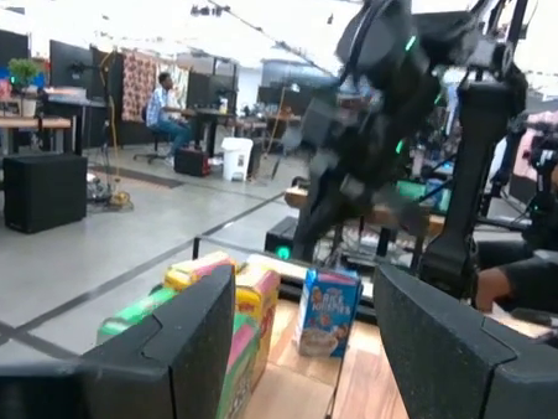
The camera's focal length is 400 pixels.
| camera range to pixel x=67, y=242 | 306 centimetres |
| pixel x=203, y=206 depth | 459 centimetres |
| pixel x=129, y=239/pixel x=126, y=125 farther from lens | pixel x=126, y=125 |
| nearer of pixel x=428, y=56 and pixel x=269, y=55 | pixel x=428, y=56 |
